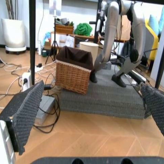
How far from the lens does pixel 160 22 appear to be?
2.217m

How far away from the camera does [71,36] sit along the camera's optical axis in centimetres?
210.2

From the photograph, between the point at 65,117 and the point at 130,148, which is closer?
the point at 130,148

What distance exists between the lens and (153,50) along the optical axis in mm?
1876

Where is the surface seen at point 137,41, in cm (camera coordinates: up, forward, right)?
(27.3, 99.6, 50.1)

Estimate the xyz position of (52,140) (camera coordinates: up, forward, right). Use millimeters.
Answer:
(-289, 720, -198)

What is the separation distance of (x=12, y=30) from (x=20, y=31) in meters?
0.134

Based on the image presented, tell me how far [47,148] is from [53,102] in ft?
1.170

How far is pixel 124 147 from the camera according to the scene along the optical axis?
2.429 ft

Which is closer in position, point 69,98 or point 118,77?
point 69,98

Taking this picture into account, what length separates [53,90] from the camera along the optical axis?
4.042ft

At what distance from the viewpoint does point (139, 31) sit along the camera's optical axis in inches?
38.31

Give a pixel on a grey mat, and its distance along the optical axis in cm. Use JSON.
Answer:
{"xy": [108, 98], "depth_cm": 97.4}

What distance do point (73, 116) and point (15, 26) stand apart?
6.137 feet

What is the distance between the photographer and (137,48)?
100.1 cm

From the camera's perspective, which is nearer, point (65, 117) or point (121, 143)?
point (121, 143)

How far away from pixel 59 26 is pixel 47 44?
1.218 ft

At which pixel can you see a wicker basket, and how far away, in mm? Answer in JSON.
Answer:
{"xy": [73, 73], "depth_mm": 933}

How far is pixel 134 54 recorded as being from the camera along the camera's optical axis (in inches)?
40.05
